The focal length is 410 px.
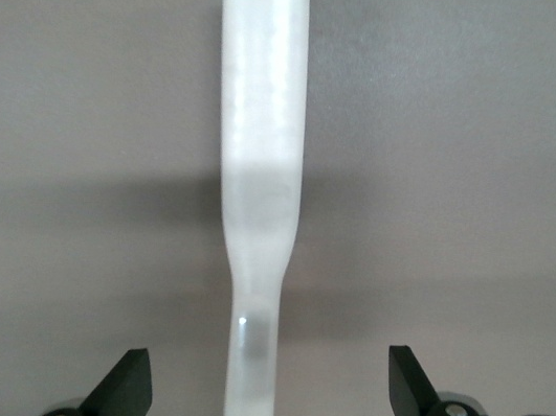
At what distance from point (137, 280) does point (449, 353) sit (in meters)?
0.202

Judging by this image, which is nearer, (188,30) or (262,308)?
(262,308)

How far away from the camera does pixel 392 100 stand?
22.3 centimetres

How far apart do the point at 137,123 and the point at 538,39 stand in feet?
0.742

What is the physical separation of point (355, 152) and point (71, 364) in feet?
0.748

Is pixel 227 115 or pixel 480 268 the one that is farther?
pixel 480 268

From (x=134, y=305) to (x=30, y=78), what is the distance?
0.476 feet

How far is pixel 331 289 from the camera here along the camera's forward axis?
0.248 metres

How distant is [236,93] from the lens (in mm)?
177

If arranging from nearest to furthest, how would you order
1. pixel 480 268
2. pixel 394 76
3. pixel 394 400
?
pixel 394 400 → pixel 394 76 → pixel 480 268

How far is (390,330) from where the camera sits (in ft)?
0.827

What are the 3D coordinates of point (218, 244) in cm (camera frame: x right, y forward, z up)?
(-3.6, 24.6, -2.2)

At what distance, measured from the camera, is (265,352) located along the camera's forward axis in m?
0.199

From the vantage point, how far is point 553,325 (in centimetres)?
24.4

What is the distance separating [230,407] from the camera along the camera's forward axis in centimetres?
20.3

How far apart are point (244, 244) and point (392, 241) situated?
0.098 meters

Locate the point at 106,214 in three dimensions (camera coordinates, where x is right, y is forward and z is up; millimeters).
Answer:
(-103, 247, -4)

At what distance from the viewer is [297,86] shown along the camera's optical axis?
18.0 cm

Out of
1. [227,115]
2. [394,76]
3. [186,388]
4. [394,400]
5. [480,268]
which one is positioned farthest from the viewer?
[186,388]

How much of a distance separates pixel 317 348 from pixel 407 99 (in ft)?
0.529

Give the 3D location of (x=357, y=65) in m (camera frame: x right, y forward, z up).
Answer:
(0.044, 0.220, 0.078)

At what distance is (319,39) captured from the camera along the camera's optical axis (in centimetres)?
21.8

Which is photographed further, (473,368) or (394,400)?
(473,368)
